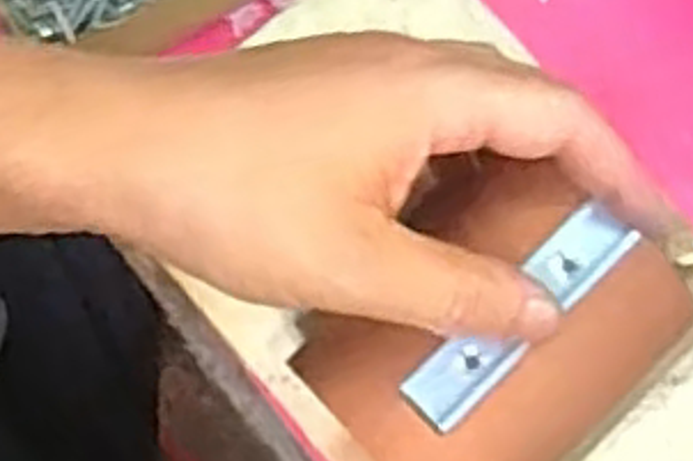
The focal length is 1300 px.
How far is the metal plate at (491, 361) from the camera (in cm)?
36.9
